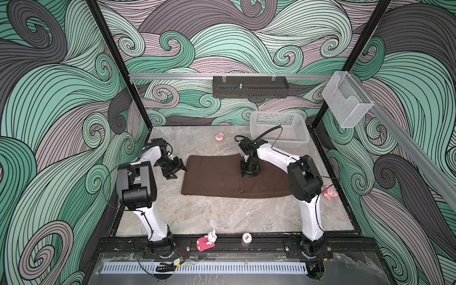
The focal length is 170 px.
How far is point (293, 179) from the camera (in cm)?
55.6
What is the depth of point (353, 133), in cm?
92.5
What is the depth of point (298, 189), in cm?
55.4
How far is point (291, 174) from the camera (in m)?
0.559
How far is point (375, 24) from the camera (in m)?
0.780
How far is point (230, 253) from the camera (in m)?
0.739
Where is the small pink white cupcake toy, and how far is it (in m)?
(220, 136), 1.147 m
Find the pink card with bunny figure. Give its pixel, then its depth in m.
(207, 242), 0.721 m
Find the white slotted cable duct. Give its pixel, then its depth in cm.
(256, 267), 70.9 cm
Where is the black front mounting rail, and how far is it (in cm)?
(346, 245), 76.7 cm
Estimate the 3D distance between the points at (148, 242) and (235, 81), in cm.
86.6
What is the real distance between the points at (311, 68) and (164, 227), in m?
1.074
